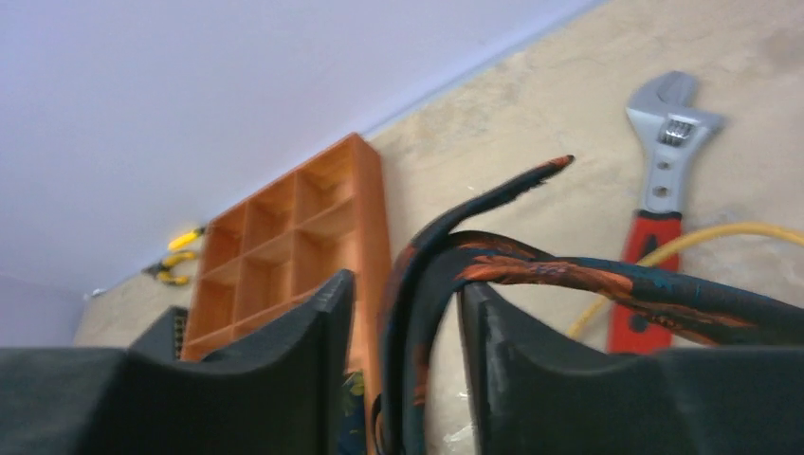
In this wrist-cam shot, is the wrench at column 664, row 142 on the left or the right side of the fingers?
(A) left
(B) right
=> B
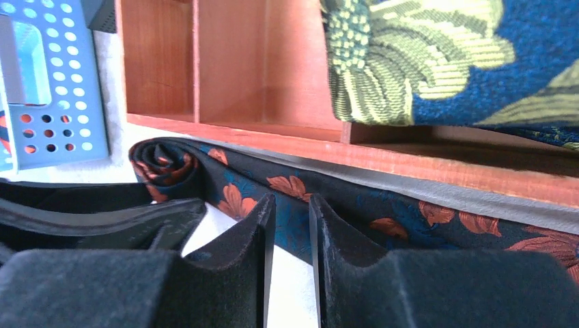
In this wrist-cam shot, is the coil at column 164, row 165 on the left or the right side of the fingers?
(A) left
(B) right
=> A
